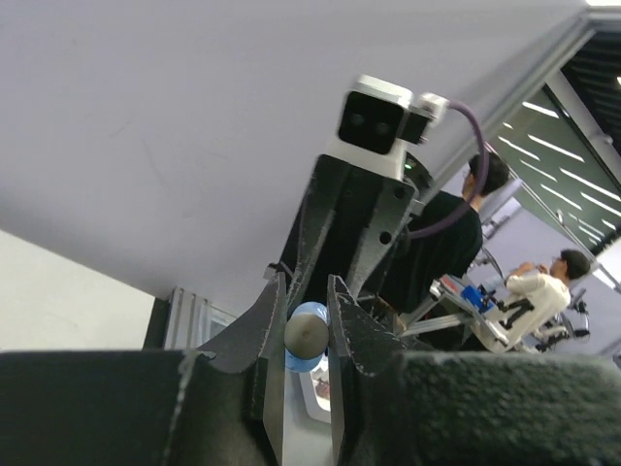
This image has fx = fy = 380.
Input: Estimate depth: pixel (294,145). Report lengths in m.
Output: Approx. 0.697 m.
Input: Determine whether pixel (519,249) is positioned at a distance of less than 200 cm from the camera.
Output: No.
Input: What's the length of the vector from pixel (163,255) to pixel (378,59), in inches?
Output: Approx. 21.7 in.
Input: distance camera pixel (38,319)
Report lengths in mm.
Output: Approx. 566 mm.
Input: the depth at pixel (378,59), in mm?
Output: Approx. 642 mm.
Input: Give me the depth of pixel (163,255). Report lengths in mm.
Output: Approx. 770 mm.
